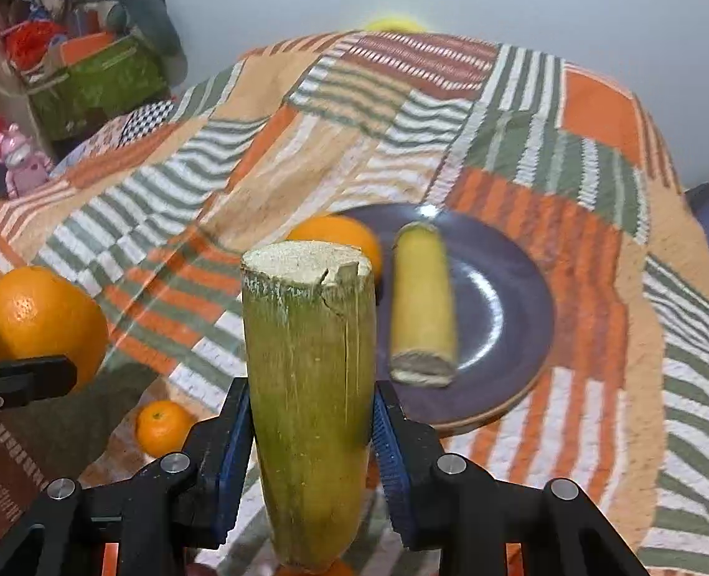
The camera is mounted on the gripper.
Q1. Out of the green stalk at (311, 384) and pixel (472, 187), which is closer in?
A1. Measured from the camera, the closer of the green stalk at (311, 384) and pixel (472, 187) is the green stalk at (311, 384).

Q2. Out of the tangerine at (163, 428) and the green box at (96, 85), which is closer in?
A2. Measured from the camera, the closer of the tangerine at (163, 428) and the green box at (96, 85) is the tangerine.

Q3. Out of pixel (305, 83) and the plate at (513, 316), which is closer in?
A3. Measured from the camera, the closer of pixel (305, 83) and the plate at (513, 316) is the plate at (513, 316).

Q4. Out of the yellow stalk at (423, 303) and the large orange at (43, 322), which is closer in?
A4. Measured from the camera, the closer of the yellow stalk at (423, 303) and the large orange at (43, 322) is the large orange.

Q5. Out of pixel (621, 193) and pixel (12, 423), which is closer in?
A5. Measured from the camera, the closer of pixel (621, 193) and pixel (12, 423) is pixel (12, 423).

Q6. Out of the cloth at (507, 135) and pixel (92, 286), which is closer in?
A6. Measured from the camera, the closer of the cloth at (507, 135) and pixel (92, 286) is pixel (92, 286).

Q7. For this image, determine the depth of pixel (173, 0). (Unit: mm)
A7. From where the picture was taken, pixel (173, 0) is about 1070 mm away.

